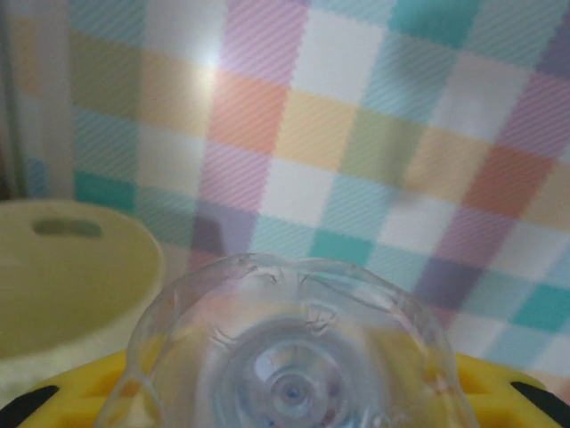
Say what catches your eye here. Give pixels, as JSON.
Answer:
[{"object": "clear bottle", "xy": [287, 361]}]

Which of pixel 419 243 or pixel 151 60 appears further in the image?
pixel 419 243

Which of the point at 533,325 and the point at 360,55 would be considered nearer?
the point at 360,55

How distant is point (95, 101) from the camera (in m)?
0.435

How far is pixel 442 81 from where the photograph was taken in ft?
1.325

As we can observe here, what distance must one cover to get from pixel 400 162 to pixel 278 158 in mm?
158

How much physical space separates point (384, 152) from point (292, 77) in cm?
14.9

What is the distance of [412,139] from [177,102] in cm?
29.6

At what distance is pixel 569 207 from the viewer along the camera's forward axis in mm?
466

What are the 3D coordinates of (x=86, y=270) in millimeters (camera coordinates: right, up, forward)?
(-251, -72, 452)

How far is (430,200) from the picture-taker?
472 millimetres

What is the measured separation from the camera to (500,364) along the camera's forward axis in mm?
608

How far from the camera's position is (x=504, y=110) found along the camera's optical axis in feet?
1.358

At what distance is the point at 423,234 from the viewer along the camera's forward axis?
1.633ft

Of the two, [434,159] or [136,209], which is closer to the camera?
[434,159]

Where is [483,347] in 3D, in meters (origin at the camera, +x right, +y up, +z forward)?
(0.348, -0.226, 0.592)

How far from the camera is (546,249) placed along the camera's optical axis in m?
0.497

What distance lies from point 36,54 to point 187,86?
181 millimetres
